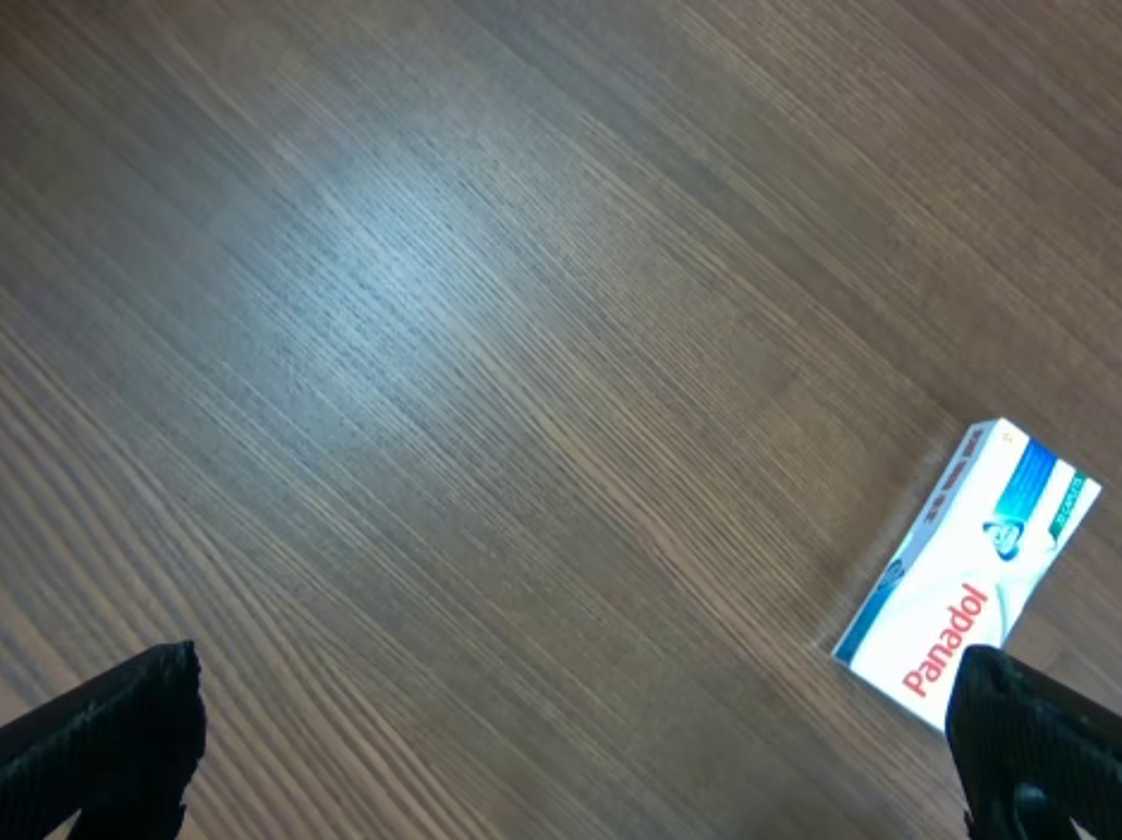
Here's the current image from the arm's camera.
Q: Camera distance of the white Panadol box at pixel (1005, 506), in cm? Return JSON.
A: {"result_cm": 30.9}
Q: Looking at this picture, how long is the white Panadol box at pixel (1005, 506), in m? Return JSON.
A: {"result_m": 0.118}
